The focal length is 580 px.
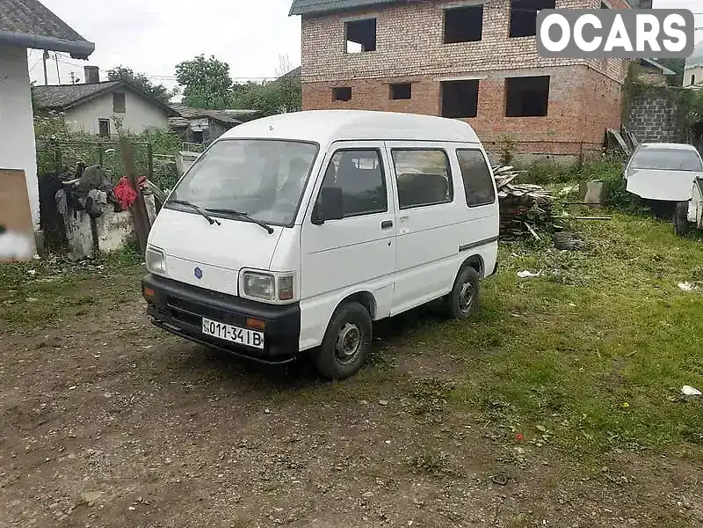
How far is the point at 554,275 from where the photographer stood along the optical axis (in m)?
8.20

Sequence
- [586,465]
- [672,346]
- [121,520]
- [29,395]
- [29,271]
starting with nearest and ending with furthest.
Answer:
1. [121,520]
2. [586,465]
3. [29,395]
4. [672,346]
5. [29,271]

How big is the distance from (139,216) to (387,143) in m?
4.98

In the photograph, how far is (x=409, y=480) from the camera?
341 centimetres

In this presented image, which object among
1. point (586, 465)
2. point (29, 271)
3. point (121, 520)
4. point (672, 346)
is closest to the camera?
point (121, 520)

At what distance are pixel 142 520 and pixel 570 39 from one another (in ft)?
62.9

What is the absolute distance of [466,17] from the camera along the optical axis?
22.8 m

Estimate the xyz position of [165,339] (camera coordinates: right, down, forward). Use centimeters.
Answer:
(-176, 71, 547)

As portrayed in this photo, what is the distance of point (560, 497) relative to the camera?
3.30m

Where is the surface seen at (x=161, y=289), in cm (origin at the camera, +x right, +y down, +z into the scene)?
(-148, 19, 449)

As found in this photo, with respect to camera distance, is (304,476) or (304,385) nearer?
(304,476)

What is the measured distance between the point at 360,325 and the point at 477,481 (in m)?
1.69

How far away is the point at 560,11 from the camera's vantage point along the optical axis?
59.3 feet

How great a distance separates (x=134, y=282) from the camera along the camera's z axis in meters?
7.33

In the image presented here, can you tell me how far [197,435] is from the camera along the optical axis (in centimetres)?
381

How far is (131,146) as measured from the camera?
904 cm

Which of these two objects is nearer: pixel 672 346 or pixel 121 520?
pixel 121 520

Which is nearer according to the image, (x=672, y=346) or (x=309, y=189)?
(x=309, y=189)

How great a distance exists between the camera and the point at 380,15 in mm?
20703

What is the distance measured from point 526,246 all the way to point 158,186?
254 inches

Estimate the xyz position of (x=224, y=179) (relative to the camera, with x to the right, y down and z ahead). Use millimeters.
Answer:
(-1021, -682, 4648)

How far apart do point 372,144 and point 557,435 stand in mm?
2629

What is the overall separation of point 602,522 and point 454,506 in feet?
2.57
